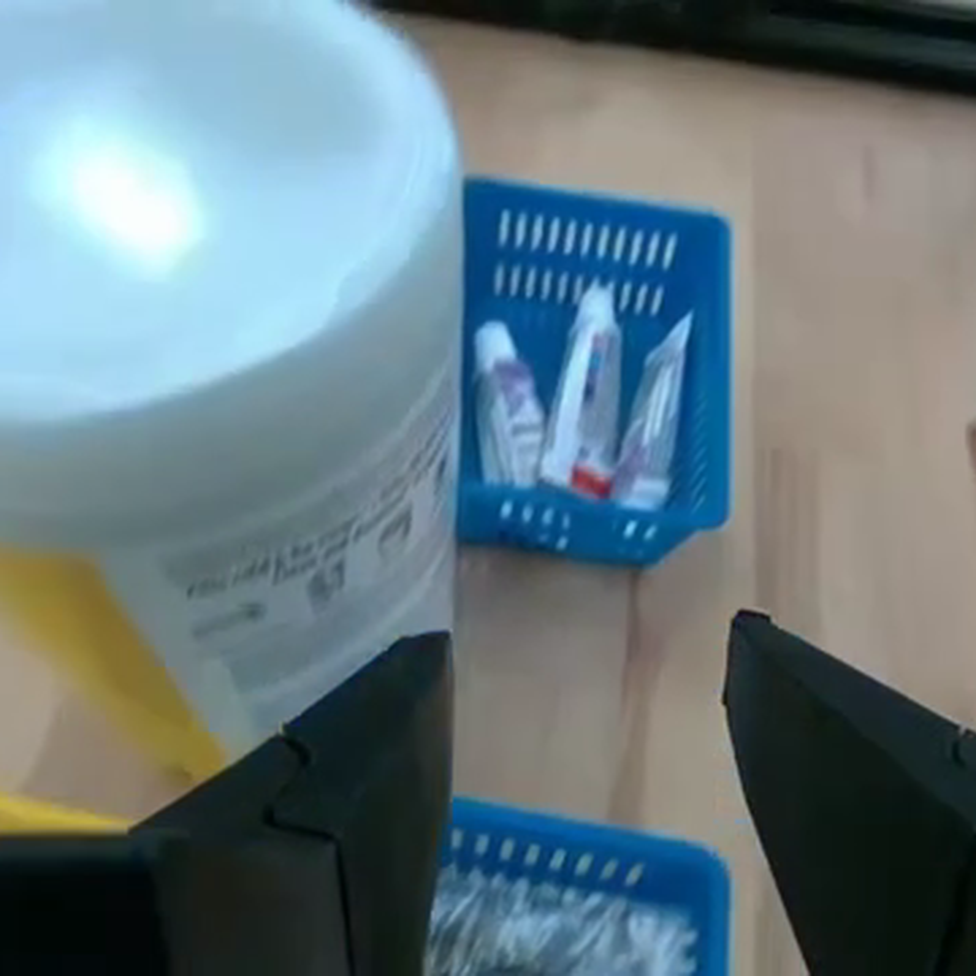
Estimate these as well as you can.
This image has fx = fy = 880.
For the arm to point straight at the tall white canister at [66, 272], its up/down shift in the gripper's own frame is 44 millimetres up.
The lateral correction needed for the tall white canister at [66, 272] is to the left.
The travel size toiletries at [576, 405] is located 245 millimetres from the end effector's fingertips.
The along-axis distance from the fingertips to the tall white canister at [66, 272] works out to 18 millimetres.
